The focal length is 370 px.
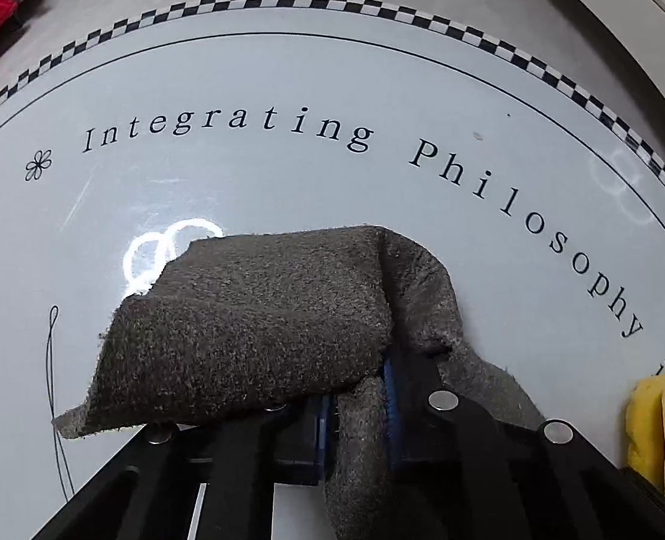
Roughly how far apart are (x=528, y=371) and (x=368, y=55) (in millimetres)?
178

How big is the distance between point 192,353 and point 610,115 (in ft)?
0.862

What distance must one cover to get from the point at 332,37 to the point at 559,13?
133.3cm

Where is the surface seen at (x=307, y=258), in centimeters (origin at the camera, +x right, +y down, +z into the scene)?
(-0.7, -0.3, 9.9)

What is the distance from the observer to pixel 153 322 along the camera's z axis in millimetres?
65

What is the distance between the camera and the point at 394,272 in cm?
11.6

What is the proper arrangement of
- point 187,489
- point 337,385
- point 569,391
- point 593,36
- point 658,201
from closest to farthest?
point 187,489 → point 337,385 → point 569,391 → point 658,201 → point 593,36

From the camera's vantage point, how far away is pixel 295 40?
18.2 cm

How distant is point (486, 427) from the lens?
6.8 centimetres

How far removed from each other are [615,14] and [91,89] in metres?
1.212

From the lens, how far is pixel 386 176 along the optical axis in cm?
15.2

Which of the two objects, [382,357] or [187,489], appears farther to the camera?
[382,357]

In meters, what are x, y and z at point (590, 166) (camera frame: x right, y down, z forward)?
(0.140, -0.055, 0.159)

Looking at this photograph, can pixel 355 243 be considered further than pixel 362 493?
Yes

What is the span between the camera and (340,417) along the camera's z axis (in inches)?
3.18

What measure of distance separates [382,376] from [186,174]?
0.396 ft

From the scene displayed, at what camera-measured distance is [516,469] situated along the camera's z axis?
63mm

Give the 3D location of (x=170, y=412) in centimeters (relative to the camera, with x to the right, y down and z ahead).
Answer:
(-3.4, 2.9, 6.7)

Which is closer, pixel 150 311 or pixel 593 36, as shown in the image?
pixel 150 311

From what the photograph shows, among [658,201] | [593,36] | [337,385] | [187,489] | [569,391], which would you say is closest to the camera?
[187,489]

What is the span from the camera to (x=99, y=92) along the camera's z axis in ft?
0.559

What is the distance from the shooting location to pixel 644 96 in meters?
0.773

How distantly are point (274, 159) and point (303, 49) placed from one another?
7.9cm
